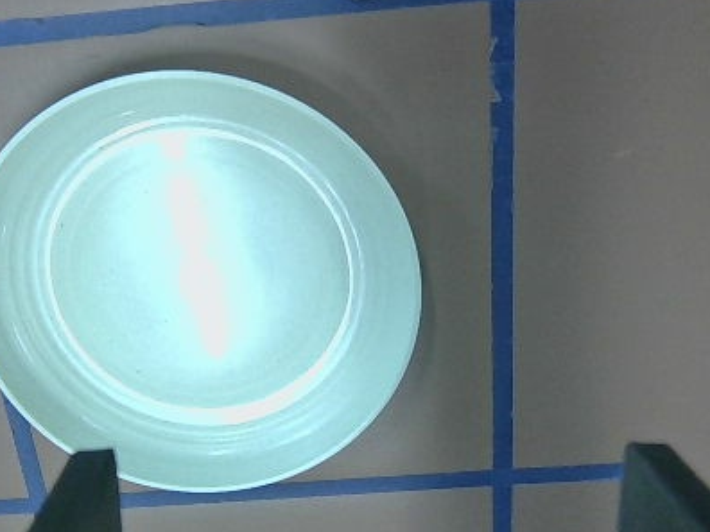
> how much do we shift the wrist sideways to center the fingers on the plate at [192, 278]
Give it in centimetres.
left by 6.8
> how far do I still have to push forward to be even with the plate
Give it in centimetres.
21.8
